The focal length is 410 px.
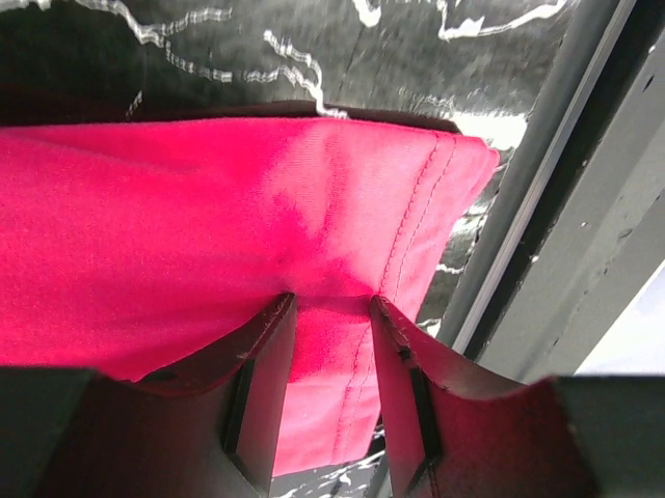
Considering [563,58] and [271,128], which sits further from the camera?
[563,58]

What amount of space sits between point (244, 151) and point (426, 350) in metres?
0.068

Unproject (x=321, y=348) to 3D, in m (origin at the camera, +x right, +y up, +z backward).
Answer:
(-0.005, -0.037, -0.159)

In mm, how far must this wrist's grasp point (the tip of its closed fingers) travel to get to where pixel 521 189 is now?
95

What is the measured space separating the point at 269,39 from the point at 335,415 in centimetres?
15.9

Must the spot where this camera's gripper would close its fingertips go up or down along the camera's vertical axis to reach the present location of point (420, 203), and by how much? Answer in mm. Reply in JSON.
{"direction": "up", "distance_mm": 36}

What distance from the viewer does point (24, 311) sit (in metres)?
0.110

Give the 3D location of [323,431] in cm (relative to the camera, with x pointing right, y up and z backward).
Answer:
(-0.5, -8.7, -19.6)

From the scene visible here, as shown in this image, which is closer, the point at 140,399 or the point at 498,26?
the point at 140,399

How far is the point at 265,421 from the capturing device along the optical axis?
0.335 ft

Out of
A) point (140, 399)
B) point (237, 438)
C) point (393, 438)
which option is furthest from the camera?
point (393, 438)

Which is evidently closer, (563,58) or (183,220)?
(183,220)

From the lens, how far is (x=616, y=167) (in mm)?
180

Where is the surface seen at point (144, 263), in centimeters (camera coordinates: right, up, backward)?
(-5.4, -0.3, -11.5)

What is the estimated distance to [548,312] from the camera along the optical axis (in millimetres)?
240

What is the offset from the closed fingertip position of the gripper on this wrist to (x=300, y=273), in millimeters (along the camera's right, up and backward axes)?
(-9, 12, 12)

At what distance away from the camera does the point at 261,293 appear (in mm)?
136

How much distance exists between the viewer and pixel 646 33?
142 millimetres

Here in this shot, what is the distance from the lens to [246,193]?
11.4 cm

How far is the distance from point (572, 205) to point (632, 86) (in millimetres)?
53

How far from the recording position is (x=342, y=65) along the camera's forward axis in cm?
10.8

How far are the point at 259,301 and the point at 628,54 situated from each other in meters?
0.159

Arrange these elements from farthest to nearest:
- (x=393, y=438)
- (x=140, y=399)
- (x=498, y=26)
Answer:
(x=498, y=26)
(x=393, y=438)
(x=140, y=399)

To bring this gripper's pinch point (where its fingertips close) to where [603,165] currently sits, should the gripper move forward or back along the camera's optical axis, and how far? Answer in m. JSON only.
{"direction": "forward", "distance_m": 0.026}

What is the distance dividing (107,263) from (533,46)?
0.144 m

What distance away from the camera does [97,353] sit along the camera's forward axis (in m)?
0.125

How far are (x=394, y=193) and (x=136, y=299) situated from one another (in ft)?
0.283
